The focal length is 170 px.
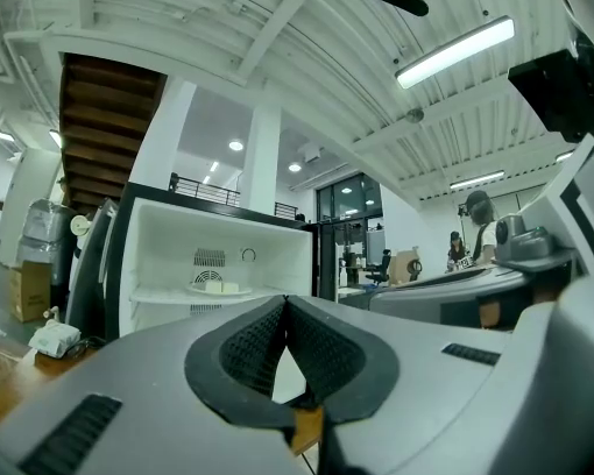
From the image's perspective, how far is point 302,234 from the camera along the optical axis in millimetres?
556

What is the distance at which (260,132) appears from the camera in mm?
1704

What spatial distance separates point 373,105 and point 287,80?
4.556ft

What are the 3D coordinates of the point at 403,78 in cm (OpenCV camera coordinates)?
(123.0, -170.7, 132.2)

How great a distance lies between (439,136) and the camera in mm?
2625

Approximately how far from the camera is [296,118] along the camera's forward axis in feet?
7.171

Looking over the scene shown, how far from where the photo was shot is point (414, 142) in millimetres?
2940

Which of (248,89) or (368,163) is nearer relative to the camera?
(248,89)

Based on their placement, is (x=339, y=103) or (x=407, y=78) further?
(x=339, y=103)

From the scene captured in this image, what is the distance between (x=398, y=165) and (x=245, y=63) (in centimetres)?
405.3

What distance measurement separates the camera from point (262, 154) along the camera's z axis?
1.703 metres

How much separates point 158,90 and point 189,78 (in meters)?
0.554

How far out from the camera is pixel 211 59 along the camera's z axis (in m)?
1.301

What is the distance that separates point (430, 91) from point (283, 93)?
7.269 ft

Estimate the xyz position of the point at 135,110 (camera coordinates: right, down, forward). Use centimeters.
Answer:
(-227.6, -172.3, 150.3)

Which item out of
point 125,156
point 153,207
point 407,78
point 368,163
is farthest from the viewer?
point 368,163

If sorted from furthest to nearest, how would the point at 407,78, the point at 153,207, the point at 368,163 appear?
the point at 368,163 → the point at 407,78 → the point at 153,207

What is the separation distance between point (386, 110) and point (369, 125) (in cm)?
42.7

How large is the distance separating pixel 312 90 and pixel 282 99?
473mm

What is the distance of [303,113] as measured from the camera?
2.222 m

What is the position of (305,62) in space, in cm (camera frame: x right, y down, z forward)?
(14.2, -213.7, 154.1)

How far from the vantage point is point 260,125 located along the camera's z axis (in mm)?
1716

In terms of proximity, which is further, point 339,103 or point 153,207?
point 339,103
